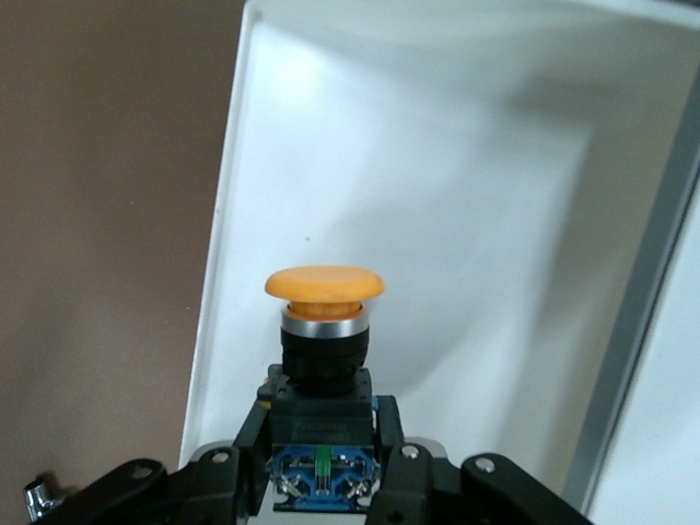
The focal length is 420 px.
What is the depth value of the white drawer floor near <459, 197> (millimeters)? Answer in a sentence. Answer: Looking through the camera, the white drawer floor near <459, 197> is about 181 mm away.
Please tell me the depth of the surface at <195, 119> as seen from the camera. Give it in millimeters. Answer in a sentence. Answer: The range from the camera to the surface at <195, 119> is 374 mm.
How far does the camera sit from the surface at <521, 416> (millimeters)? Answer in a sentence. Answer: Along the camera's viewing axis, the surface at <521, 416> is 200 mm out.
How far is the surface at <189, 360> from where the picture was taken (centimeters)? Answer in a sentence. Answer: The distance between the lens and the surface at <189, 360> is 41.7 cm.
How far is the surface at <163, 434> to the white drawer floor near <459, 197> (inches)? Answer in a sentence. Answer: Measured point to point, the surface at <163, 434> and the white drawer floor near <459, 197> are 15.8 in apart.
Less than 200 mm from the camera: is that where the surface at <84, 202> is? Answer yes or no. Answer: No.
